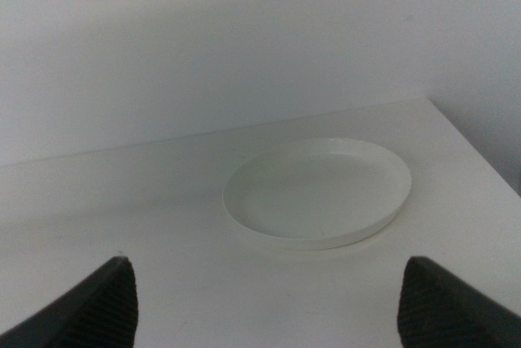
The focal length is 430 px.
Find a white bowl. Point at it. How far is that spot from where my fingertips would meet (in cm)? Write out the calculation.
Where the fingertips would meet: pixel (265, 294), depth ≈ 11.9 cm
White bowl: pixel (316, 189), depth ≈ 45.1 cm
Ahead = object depth - fingertip depth = 45.1 - 11.9 = 33.2 cm
Right of the fingertips ≈ 7.4 cm
Down from the fingertips ≈ -1.8 cm
Straight-line distance = √(ahead² + right² + down²) = √(33.2² + 7.4² + (-1.8)²) = 34.1 cm
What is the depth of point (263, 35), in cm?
56.6
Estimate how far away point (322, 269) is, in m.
0.358
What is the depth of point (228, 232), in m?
0.424
